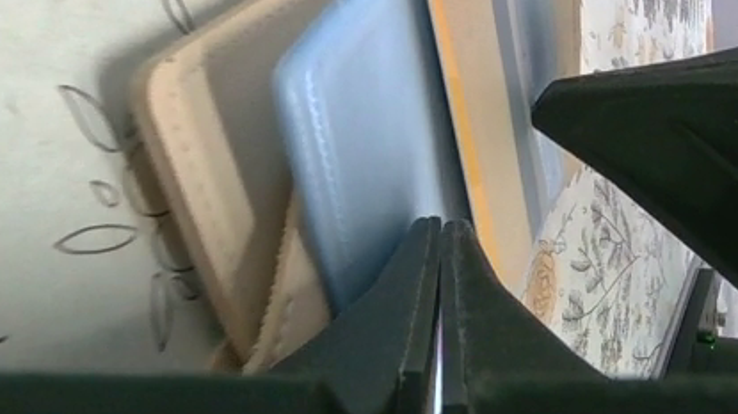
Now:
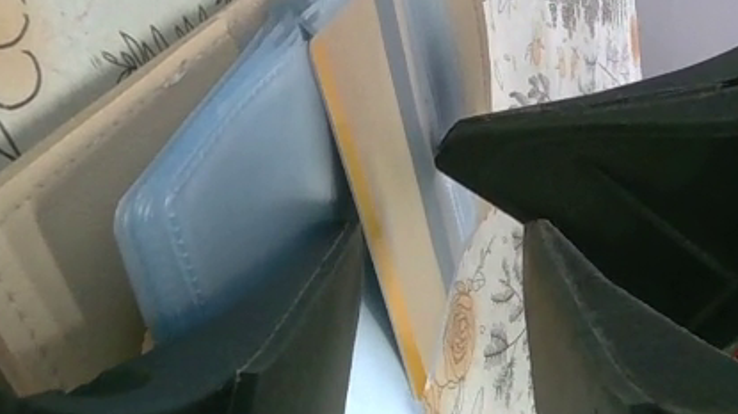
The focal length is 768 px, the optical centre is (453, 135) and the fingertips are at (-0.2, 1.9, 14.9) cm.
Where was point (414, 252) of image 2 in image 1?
[507, 202]
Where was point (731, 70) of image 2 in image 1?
out of view
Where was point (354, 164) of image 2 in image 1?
[458, 102]
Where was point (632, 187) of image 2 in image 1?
[722, 148]
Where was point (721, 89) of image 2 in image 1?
out of view
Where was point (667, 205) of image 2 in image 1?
out of view
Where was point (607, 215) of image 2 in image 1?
[696, 175]
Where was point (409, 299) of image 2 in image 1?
[499, 244]
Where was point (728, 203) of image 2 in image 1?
out of view
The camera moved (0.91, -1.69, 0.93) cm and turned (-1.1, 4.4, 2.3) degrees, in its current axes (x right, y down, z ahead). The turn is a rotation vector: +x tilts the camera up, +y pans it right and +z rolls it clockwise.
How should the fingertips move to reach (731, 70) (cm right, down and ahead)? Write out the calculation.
Same point in image 1: out of view, so can't triangulate
Depth ≈ 19.5 cm
Right of the camera = (x − centre x) × depth / focal length = (731 − 453) × 19.5 / 768 = 7.1 cm
Down from the camera = (y − centre y) × depth / focal length = (70 − 135) × 19.5 / 768 = -1.7 cm
Offset = (right, down, depth) − fingertips = (7.1, -1.7, 19.5) − (-0.2, 1.9, 14.9) = (7.3, -3.6, 4.6) cm
Is that point where the fingertips would close? no
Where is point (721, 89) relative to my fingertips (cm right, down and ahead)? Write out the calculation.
Same point in image 1: out of view, so can't triangulate
Depth ≈ 18.8 cm
Right of the camera = (x − centre x) × depth / focal length = (721 − 453) × 18.8 / 768 = 6.6 cm
Down from the camera = (y − centre y) × depth / focal length = (89 − 135) × 18.8 / 768 = -1.1 cm
Offset = (right, down, depth) − fingertips = (6.6, -1.1, 18.8) − (-0.2, 1.9, 14.9) = (6.8, -3.0, 3.9) cm
Is that point where the fingertips would close? no
